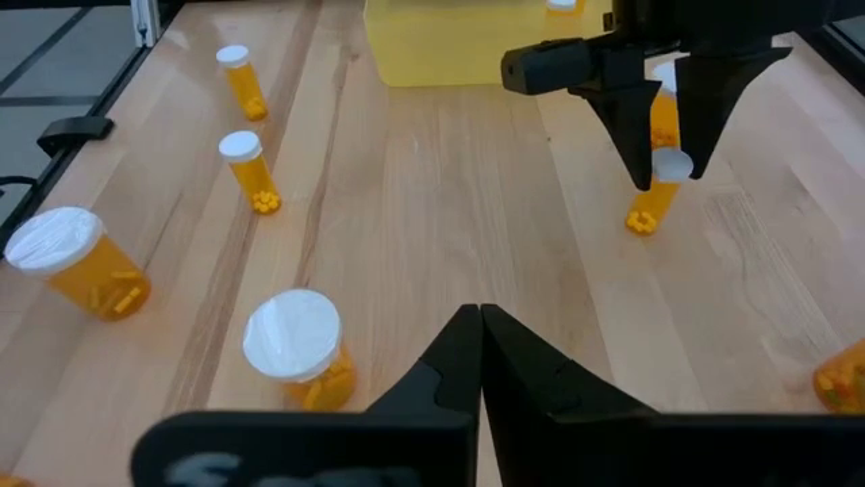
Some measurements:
Input: The small amber medicine bottle seen at (233, 56) within 700mm of the fingers' ends? Yes or no?
Output: Yes.
Input: How far past the fingertips, in the pointing direction, is the white cap seen at (58, 236)?
Output: Approximately 132mm.
